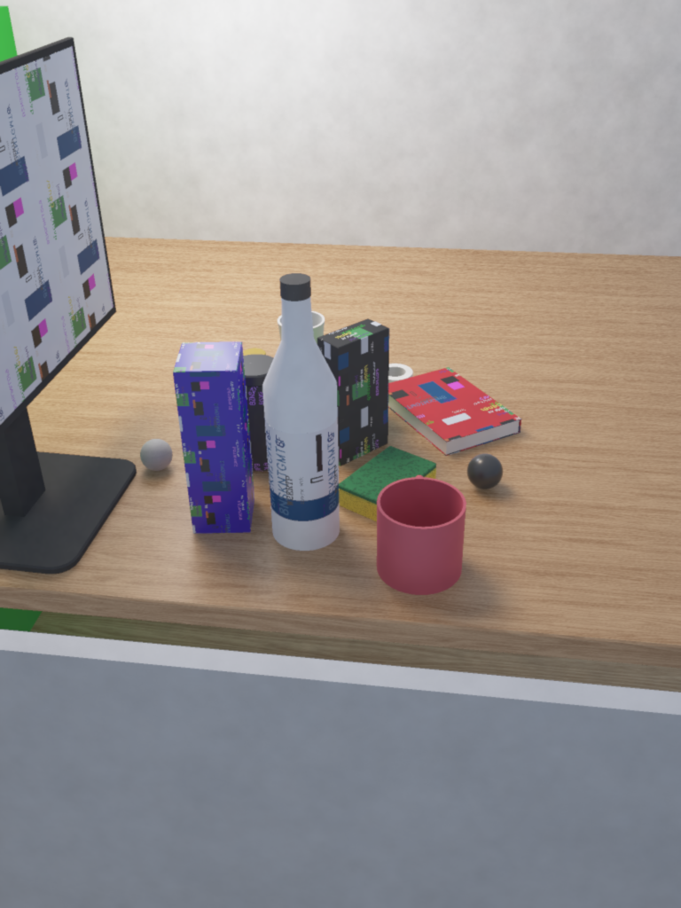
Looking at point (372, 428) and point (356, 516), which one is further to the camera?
point (372, 428)

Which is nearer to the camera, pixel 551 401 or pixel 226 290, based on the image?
pixel 551 401

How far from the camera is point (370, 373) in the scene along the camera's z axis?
3.696 ft

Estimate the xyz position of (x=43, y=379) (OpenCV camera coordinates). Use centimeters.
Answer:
(-34.0, -8.6, 105.9)

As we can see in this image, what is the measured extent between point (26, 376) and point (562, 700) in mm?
685

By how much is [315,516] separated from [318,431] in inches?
4.13

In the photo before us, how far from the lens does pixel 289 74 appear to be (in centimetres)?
168.5

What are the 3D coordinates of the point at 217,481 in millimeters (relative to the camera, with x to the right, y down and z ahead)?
(-134, 30, 1010)

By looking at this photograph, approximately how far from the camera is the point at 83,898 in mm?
827

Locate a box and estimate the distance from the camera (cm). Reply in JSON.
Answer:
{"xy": [359, 386], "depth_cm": 112.3}

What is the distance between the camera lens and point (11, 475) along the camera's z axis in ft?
3.390

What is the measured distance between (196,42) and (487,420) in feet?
3.144

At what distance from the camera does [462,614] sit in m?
0.927

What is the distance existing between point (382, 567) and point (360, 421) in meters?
0.245

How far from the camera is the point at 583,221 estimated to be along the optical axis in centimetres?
174.9

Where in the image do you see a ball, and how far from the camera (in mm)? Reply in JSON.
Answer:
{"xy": [156, 454], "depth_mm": 1134}

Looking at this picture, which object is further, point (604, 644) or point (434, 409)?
point (434, 409)

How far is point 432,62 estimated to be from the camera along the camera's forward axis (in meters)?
1.639

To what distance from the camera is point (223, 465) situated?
0.999 metres
